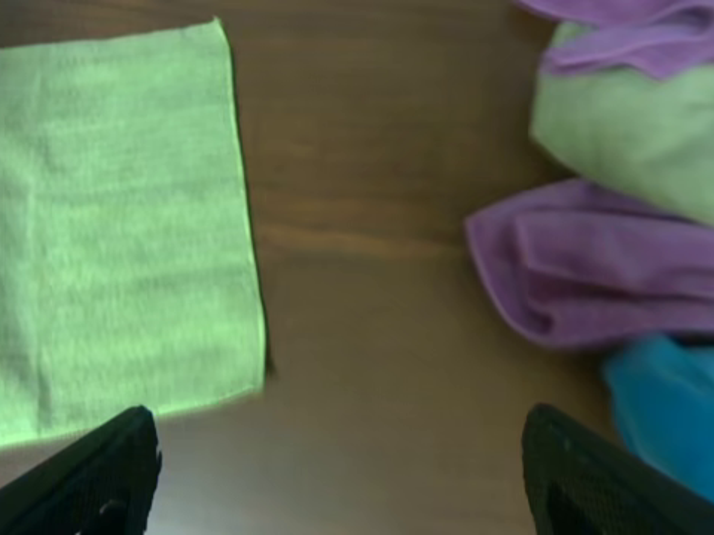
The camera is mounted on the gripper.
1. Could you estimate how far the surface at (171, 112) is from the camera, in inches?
Roughly 14.3 inches.
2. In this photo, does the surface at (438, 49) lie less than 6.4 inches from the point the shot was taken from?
No.
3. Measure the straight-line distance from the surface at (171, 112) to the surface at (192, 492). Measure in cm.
Roughly 27.1 centimeters.
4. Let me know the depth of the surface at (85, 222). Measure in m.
Roughly 0.335 meters.
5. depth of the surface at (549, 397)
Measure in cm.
Roughly 31.5 centimeters.
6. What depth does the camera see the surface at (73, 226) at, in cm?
Roughly 33.4 centimeters.
